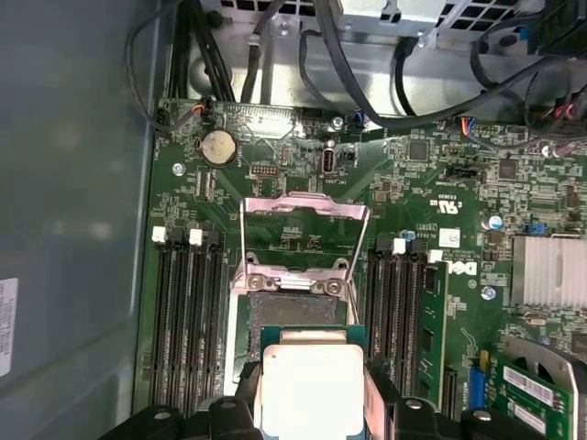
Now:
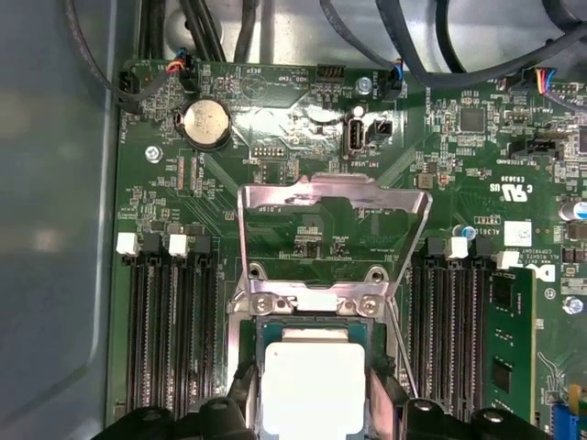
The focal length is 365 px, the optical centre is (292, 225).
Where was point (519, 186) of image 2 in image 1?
[452, 202]
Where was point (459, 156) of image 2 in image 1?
[407, 178]
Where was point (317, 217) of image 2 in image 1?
[298, 220]
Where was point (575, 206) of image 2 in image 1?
[490, 219]
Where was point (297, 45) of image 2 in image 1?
[289, 88]
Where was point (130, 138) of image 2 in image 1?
[162, 157]
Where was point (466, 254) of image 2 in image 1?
[404, 251]
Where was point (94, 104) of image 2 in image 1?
[136, 130]
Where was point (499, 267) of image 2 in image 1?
[429, 261]
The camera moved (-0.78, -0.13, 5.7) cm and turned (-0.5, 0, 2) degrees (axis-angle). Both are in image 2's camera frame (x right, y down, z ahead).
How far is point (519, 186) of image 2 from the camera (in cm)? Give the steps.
Match in image 1: (452, 202)
Lens distortion: small
With the camera's turn undone = (452, 202) rotated by (0.5, 0, -2) degrees = (451, 193)
Disparity in x = 451 - 519 = -68 px
Pixels from centre = 451 - 292 = 159 px
Depth = (focal length · move right - pixels from centre · move ahead) / disparity = (365 · (-0.78) - 159 · 5.7) / (-68) = (-284.7 - 906.3) / (-68) = -1191 / (-68) = 17.5 cm
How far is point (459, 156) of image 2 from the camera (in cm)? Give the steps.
Match in image 1: (407, 178)
Lens distortion: small
With the camera's turn undone = (407, 178) rotated by (0.5, 0, -2) degrees = (405, 171)
Disparity in x = 405 - 459 = -54 px
Pixels from centre = 405 - 292 = 113 px
Depth = (focal length · move right - pixels from centre · move ahead) / disparity = (365 · (-0.78) - 113 · 5.7) / (-54) = (-284.7 - 644.1) / (-54) = -928.8 / (-54) = 17.2 cm
